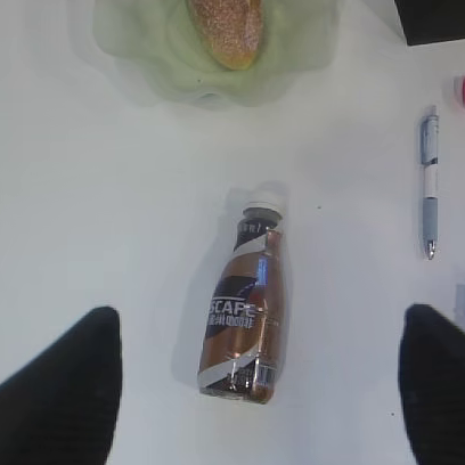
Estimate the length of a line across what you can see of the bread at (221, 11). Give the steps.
Actual size ≈ 6.3 cm
Edge pixels: (190, 16), (260, 6)
Apparent size = √((260 − 190)² + (16 − 6)²) = 71 px
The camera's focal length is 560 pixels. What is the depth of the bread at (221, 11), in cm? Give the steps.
Depth = focal length × actual size ÷ apparent size = 560 × 6.3 ÷ 71 = 49.7 cm
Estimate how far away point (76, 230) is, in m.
0.474
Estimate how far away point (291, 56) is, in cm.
51.5
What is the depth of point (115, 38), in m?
0.483
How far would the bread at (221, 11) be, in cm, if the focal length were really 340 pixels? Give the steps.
Depth = focal length × actual size ÷ apparent size = 340 × 6.3 ÷ 71 = 30.2 cm
